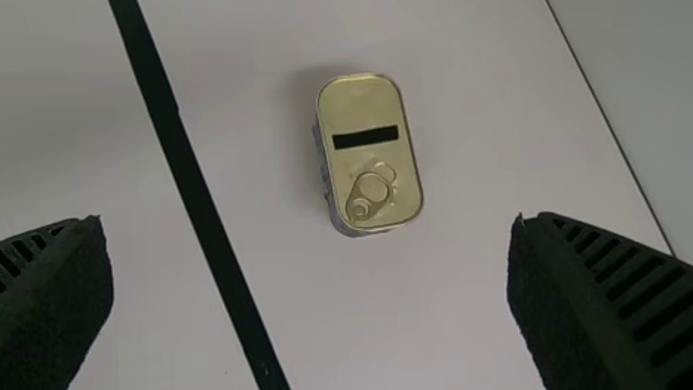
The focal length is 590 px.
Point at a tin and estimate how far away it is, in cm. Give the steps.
Position in the image: (361, 117)
Opposite edges: (354, 75), (380, 231)
Size in the image = √((380 - 354)² + (231 - 75)²) = 158 px
Real size ≈ 10.2 cm
Distance = focal length × real size / size in the image = 590 × 10.2 / 158 = 38.1 cm
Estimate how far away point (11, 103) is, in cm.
38.0
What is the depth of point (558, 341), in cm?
9.0
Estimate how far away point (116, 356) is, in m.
0.358
